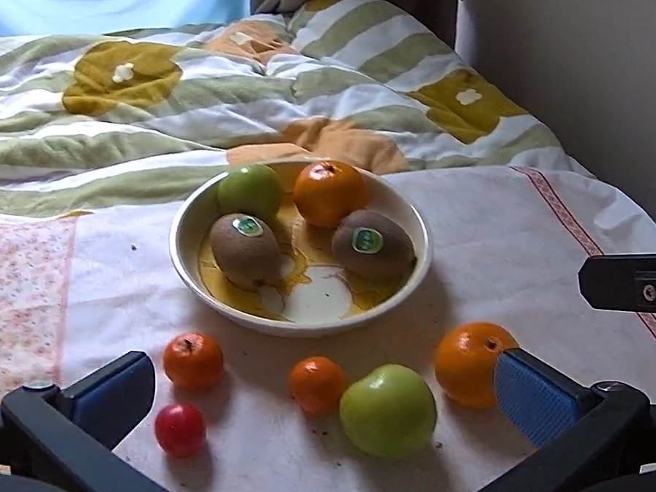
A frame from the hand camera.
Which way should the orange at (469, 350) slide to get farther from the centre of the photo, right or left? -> Right
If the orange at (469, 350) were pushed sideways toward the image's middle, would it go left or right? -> Left
